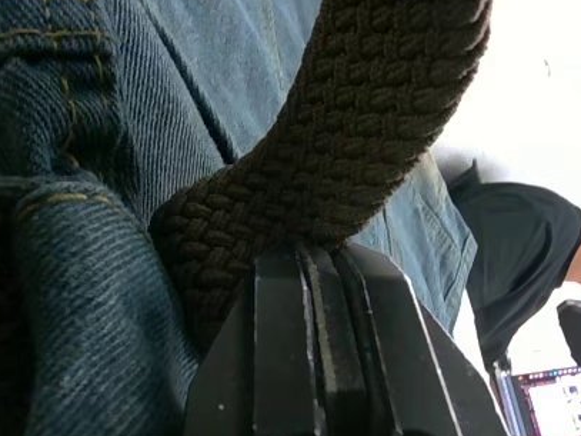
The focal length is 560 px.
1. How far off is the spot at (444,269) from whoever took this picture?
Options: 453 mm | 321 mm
453 mm
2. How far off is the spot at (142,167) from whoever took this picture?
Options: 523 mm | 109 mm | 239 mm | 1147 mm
109 mm
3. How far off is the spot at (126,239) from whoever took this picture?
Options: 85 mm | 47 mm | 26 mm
85 mm
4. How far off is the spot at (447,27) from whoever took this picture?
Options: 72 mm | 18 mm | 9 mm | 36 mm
72 mm
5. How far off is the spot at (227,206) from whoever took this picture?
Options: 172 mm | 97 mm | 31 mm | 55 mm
97 mm
